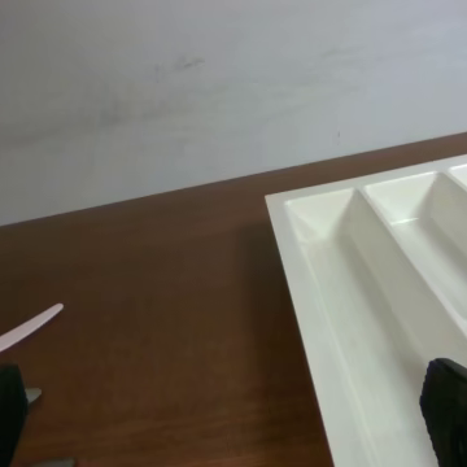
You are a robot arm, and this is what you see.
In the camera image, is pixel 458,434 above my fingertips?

no

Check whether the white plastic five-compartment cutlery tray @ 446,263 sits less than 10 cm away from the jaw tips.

no

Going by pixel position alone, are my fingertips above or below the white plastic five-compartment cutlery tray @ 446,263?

below

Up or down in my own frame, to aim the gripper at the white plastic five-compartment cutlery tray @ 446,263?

down

